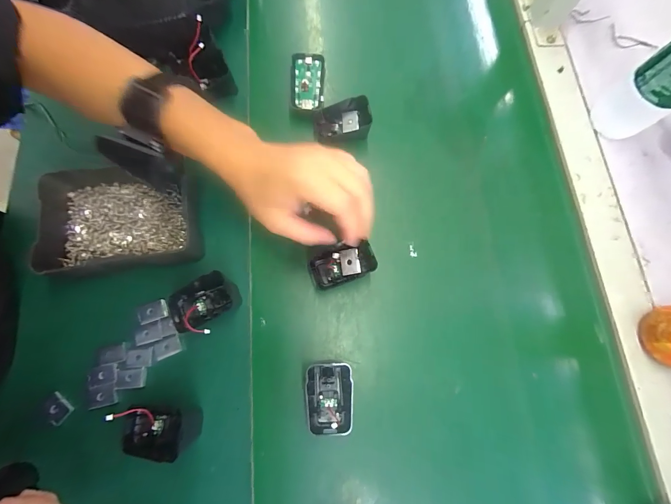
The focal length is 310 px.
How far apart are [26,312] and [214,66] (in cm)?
35.9

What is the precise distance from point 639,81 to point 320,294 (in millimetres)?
432

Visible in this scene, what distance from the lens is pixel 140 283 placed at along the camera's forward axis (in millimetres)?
346

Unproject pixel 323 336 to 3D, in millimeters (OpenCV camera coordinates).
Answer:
(-13, 93, 345)

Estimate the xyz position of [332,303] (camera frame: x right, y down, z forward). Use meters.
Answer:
(-0.004, 0.058, 0.357)

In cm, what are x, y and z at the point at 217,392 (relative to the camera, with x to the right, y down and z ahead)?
(-12.5, 14.8, 32.7)

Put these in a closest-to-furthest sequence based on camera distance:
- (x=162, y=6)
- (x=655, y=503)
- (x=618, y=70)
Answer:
(x=655, y=503) → (x=162, y=6) → (x=618, y=70)

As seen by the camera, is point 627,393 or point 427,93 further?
point 427,93

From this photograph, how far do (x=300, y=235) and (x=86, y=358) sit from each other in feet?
0.89

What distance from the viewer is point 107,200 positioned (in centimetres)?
35.4

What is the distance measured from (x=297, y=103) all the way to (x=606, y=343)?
457 mm

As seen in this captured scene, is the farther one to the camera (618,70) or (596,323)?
(618,70)

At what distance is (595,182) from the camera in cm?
40.2

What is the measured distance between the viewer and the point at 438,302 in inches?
16.33

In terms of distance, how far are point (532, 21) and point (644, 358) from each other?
46.1 cm

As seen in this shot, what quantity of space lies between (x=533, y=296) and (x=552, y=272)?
0.04 meters

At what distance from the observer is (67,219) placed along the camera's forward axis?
1.166 feet

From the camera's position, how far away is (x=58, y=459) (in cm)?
30.9

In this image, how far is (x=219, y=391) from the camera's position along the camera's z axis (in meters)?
0.33

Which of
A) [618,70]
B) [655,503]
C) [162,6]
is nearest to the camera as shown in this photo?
[655,503]

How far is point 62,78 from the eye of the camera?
0.25 m

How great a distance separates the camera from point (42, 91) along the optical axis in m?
0.26
